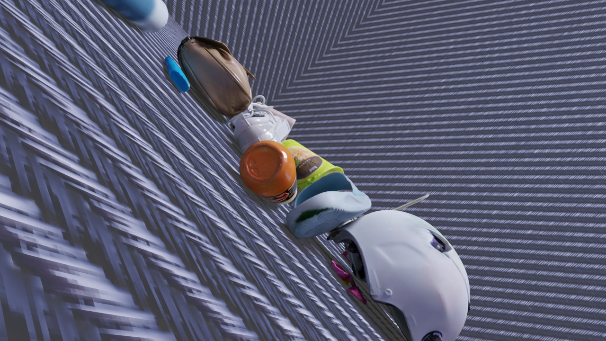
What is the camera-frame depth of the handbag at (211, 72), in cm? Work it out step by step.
Edge pixels: (183, 39), (246, 108)
Real span across the view ≈ 17.2 cm
Span in the image = sqrt((246 - 183)^2 + (108 - 39)^2) = 93 px
Focal length ≈ 430 px
Distance = focal length * real span / span in the image = 430 * 17.2 / 93 = 79.5 cm
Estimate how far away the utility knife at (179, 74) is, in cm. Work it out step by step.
Edge pixels: (165, 57), (187, 91)
Real span across the view ≈ 6.3 cm
Span in the image = sqrt((187 - 165)^2 + (91 - 57)^2) = 40 px
Distance = focal length * real span / span in the image = 430 * 6.3 / 40 = 67.7 cm
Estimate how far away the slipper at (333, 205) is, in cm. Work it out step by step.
Edge pixels: (288, 228), (362, 192)
Real span across the view ≈ 12.0 cm
Span in the image = sqrt((362 - 288)^2 + (228 - 192)^2) = 82 px
Distance = focal length * real span / span in the image = 430 * 12.0 / 82 = 62.9 cm
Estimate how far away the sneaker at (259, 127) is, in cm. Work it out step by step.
Edge pixels: (242, 153), (281, 117)
Real span across the view ≈ 9.3 cm
Span in the image = sqrt((281 - 242)^2 + (153 - 117)^2) = 53 px
Distance = focal length * real span / span in the image = 430 * 9.3 / 53 = 75.5 cm
